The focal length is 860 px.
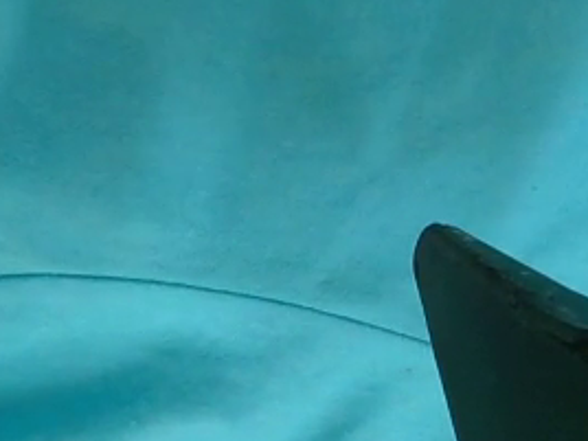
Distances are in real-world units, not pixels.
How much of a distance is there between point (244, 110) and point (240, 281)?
4.1 centimetres

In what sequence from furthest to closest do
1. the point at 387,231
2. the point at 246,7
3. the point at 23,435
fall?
the point at 23,435, the point at 387,231, the point at 246,7

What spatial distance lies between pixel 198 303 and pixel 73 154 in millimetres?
45

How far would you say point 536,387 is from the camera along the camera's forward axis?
0.110 metres

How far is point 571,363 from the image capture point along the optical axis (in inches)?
3.96

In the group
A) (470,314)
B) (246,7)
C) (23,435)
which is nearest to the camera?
(470,314)

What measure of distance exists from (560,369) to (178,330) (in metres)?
0.110

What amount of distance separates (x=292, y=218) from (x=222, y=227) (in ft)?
0.050

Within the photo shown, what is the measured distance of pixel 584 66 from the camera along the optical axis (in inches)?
6.74

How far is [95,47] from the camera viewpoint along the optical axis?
163 millimetres

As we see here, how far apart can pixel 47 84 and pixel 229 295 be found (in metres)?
0.062

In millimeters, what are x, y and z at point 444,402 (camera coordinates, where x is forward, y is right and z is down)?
(215, 35, 43)

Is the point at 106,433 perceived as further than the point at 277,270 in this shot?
Yes

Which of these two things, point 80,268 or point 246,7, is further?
point 80,268

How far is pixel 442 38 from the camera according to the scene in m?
0.167

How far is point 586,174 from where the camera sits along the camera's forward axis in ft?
0.602

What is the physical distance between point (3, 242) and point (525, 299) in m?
0.116

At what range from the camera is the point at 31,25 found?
15.9cm

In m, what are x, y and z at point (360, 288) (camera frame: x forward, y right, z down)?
(0.195, 0.014, 0.015)

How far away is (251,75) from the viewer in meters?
0.168

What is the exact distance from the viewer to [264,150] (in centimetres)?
17.7

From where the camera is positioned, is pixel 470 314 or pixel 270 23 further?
pixel 270 23

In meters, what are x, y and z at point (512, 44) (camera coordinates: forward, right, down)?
(0.168, 0.041, -0.034)
